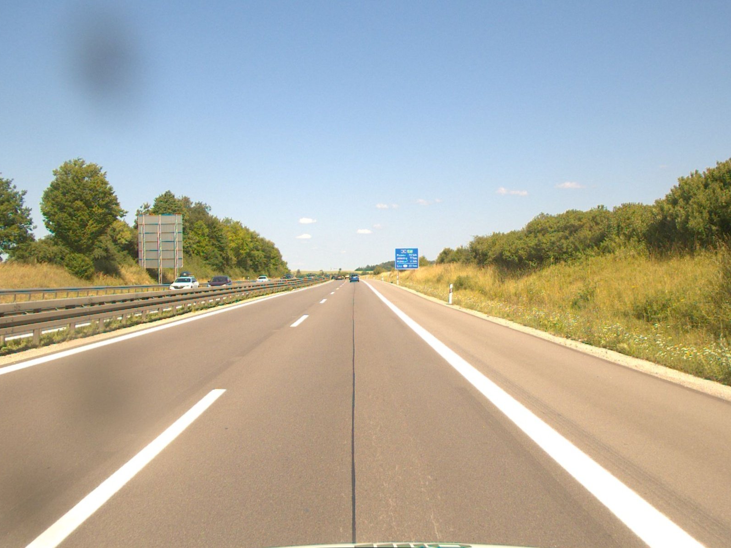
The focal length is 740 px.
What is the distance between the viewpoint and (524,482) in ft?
17.9

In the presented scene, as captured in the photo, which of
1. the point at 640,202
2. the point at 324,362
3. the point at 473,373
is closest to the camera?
the point at 473,373

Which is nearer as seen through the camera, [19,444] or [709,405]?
[19,444]

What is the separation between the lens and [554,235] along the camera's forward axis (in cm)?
3881

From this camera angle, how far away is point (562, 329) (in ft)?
69.2

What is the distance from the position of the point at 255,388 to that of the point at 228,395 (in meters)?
0.66

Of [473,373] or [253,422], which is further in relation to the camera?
[473,373]

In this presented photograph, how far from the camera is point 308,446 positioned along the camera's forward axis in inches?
260

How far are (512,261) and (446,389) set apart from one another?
3448 cm

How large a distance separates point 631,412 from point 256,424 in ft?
13.8

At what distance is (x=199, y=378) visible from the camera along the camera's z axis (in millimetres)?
10755

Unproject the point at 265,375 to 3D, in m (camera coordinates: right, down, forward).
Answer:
(-1.50, 1.46, 11.14)

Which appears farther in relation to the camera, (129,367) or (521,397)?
(129,367)

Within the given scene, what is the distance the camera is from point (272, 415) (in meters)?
8.04

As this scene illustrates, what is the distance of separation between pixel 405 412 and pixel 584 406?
2166mm

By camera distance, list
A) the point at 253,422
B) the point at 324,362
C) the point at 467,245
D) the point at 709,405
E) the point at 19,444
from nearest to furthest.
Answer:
the point at 19,444
the point at 253,422
the point at 709,405
the point at 324,362
the point at 467,245

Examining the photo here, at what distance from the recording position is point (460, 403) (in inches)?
347

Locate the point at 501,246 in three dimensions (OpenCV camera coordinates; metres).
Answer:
(8.88, -1.69, 48.04)

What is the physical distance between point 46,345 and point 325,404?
30.9 feet

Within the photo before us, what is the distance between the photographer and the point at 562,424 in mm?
7556

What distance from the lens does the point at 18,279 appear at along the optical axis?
52.3 metres

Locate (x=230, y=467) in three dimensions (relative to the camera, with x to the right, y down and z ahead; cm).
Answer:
(-106, 146, 586)

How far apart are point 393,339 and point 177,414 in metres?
9.76
